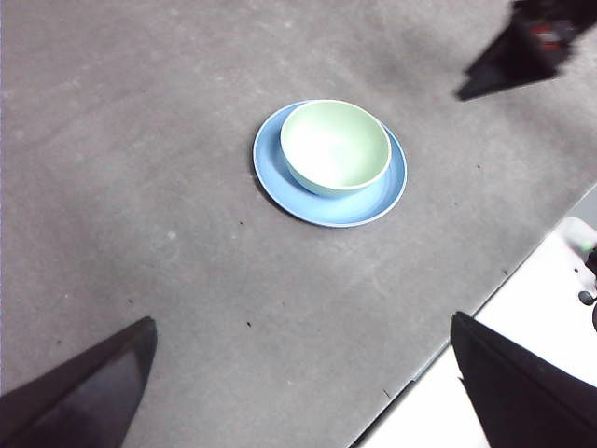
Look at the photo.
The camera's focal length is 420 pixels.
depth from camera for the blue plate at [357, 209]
I'd say 0.529 m.
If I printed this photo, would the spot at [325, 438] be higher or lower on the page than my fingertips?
In the photo, the spot at [325, 438] appears lower than the fingertips.
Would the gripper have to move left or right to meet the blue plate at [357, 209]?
Right, judging by the image.
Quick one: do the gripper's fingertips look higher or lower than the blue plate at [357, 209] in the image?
The gripper's fingertips are lower in the image.
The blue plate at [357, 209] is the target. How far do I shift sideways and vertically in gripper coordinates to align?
Go 0.064 m to the right and 0.097 m down.
